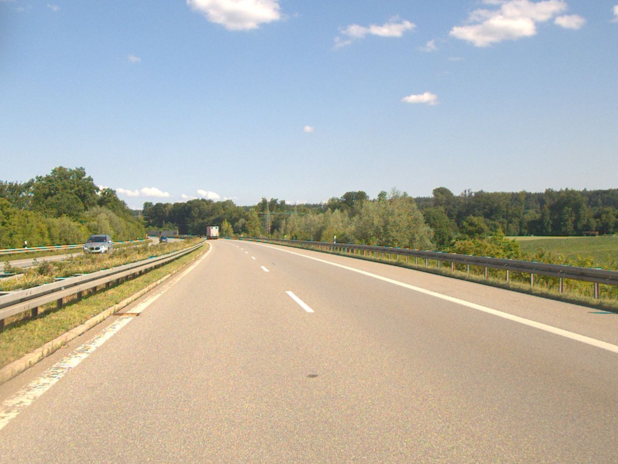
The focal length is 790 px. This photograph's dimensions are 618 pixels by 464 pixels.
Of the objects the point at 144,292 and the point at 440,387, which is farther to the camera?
the point at 144,292

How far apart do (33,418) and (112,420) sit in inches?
27.1

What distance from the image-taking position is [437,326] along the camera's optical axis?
13.6m

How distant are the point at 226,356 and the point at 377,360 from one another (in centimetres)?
190

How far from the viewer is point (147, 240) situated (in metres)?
40.0

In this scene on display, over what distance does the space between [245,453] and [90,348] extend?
5.75 m

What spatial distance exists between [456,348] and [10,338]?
6.08 m

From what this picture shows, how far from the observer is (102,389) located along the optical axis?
7958 millimetres

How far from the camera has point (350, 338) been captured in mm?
12028

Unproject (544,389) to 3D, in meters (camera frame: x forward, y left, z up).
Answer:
(8.33, -2.41, -1.53)

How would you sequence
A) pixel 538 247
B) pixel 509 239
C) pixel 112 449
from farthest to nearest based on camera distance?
pixel 509 239 → pixel 538 247 → pixel 112 449

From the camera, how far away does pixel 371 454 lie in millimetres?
5651

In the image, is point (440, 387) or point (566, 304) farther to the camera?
point (566, 304)

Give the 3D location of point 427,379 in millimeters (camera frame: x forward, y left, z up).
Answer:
(8692, -1277, -1517)

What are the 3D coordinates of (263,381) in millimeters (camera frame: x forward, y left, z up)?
(8391, 479, -1505)

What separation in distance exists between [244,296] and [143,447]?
47.4 ft

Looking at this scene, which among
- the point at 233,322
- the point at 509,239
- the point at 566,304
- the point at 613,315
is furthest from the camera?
the point at 509,239

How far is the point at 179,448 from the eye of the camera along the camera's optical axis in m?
5.68

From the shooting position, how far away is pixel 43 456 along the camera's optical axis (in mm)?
5489

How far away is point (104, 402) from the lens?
24.3ft

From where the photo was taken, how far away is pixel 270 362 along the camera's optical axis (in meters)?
9.82

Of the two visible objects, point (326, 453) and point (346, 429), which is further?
point (346, 429)

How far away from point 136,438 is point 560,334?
8.40 meters
